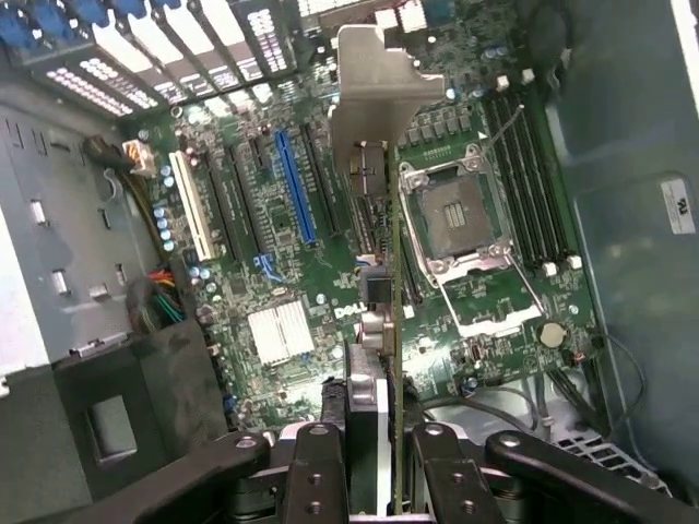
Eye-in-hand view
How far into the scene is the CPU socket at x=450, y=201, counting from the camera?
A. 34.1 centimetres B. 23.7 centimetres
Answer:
A. 34.1 centimetres
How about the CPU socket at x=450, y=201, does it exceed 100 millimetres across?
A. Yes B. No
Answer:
B. No
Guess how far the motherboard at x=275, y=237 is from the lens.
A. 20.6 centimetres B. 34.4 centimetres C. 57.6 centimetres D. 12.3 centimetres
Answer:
B. 34.4 centimetres
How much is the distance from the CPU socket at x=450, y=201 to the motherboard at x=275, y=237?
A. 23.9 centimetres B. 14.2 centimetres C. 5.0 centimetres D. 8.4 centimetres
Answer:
B. 14.2 centimetres
